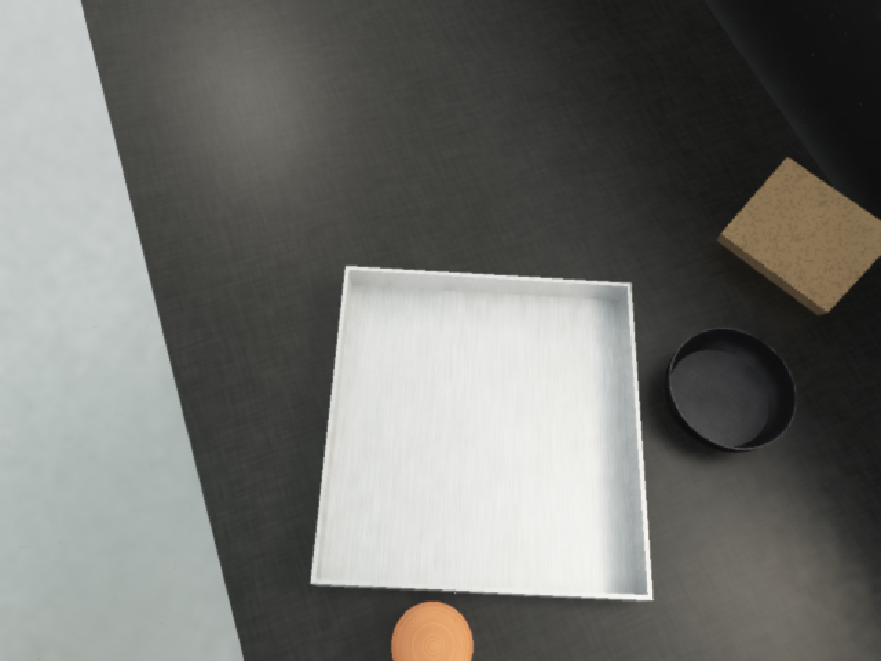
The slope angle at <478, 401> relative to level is 0 deg.
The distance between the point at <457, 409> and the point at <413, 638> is 0.216 m.
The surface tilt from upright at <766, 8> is 0 deg.
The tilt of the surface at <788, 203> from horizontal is 27 deg.
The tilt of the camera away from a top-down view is 23 deg.
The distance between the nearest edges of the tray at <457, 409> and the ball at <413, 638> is 0.010 m.
